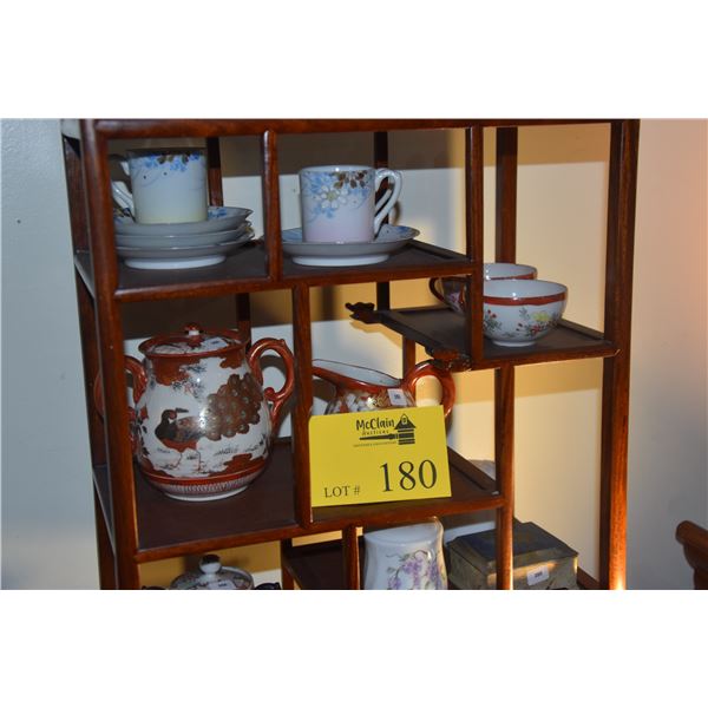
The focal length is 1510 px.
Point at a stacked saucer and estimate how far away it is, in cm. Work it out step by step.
Location: (182, 240)
Endpoints: (116, 248), (253, 230)
Span in the image = sqrt((253 - 116)**2 + (248 - 230)**2) = 138 px
Actual span ~ 11.8 cm
Depth = focal length * actual span / span in the image = 1510 * 11.8 / 138 = 129.1 cm
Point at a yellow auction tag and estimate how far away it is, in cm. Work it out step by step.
Location: (378, 456)
Endpoints: (310, 463), (446, 450)
Span in the image = sqrt((446 - 310)**2 + (463 - 450)**2) = 137 px
Actual span ~ 12.3 cm
Depth = focal length * actual span / span in the image = 1510 * 12.3 / 137 = 135.6 cm
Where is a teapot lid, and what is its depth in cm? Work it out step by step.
Location: (191, 342)
Endpoints: (139, 347), (238, 339)
Span in the image = sqrt((238 - 139)**2 + (347 - 339)**2) = 99 px
Actual span ~ 9.0 cm
Depth = focal length * actual span / span in the image = 1510 * 9.0 / 99 = 137.3 cm
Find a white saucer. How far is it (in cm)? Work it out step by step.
Location: (202, 227)
Endpoints: (116, 229), (251, 212)
Span in the image = sqrt((251 - 116)**2 + (229 - 212)**2) = 136 px
Actual span ~ 11.9 cm
Depth = focal length * actual span / span in the image = 1510 * 11.9 / 136 = 132.1 cm
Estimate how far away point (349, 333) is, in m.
1.59
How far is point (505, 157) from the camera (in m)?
1.57
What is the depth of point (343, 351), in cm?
159.5
